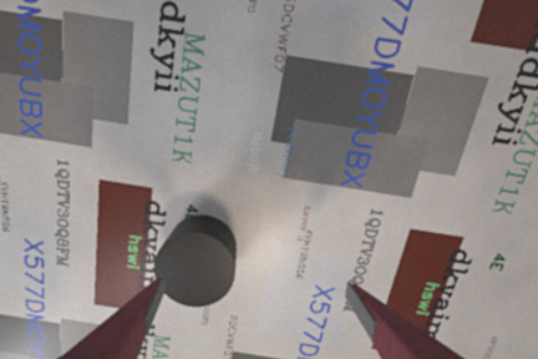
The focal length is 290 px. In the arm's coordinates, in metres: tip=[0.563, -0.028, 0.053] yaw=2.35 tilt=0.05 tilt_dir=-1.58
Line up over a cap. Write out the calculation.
Cap: pixel (197, 261)
Spot straight below the gripper: (252, 238)
Error right in the picture ≈ -0.028 m
Error up in the picture ≈ -0.002 m
Picture right, in the arm's axes = (cos(yaw), sin(yaw)) = (cos(2.35), sin(2.35)) = (-0.703, 0.711)
Picture up, in the arm's axes = (-sin(yaw), cos(yaw)) = (-0.711, -0.703)
Move = error right × picture right + error up × picture up = -0.028 × (-0.703, 0.711) + (-0.002) × (-0.711, -0.703) = (0.021, -0.019) m
New position = tip + move = (0.563, -0.028) + (0.021, -0.019) = (0.584, -0.047) m
Distance to move = √(0.021² + (-0.019)²) = 0.028 m
Lined up before moving (within 0.02 m)? 0.028 ≥ 0.02, so no
